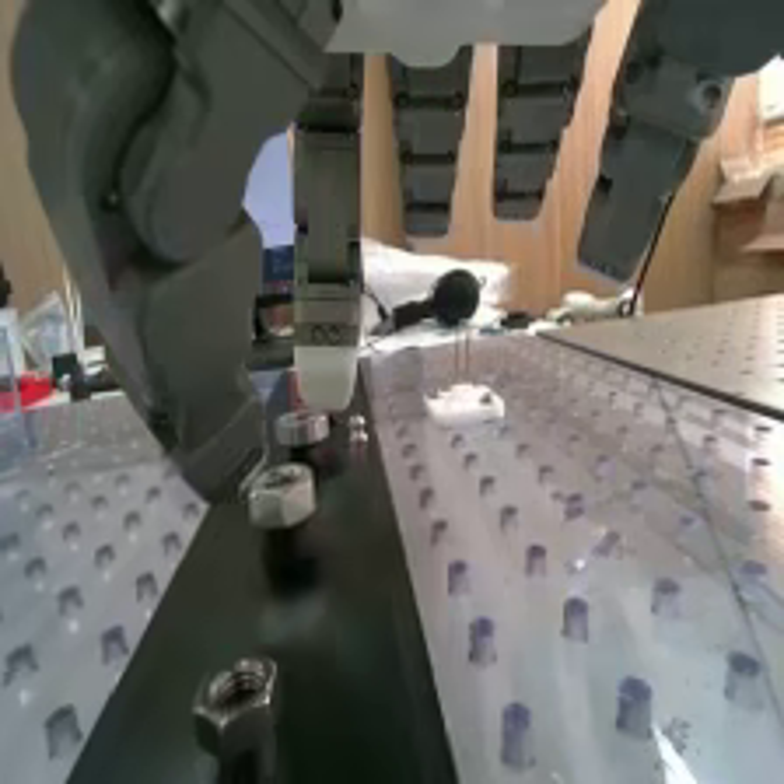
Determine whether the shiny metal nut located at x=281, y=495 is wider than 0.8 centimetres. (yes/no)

Yes.

